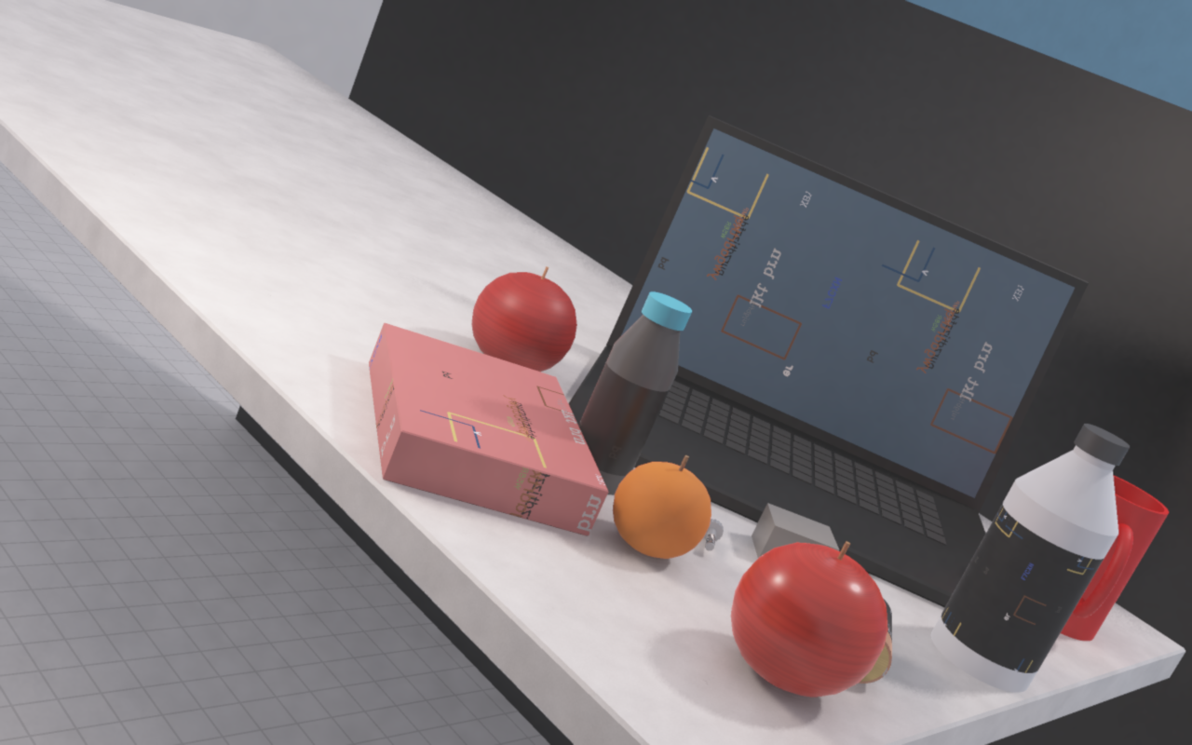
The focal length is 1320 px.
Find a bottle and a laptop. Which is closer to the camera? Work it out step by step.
Bottle: pixel (633, 388), depth ≈ 84.8 cm
Laptop: pixel (842, 355), depth ≈ 115.0 cm
Depths: 84.8 < 115.0
Closer: bottle
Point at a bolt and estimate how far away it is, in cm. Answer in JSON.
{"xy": [713, 534], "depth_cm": 85.6}
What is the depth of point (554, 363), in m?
1.017
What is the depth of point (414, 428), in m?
0.757
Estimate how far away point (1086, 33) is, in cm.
422.6
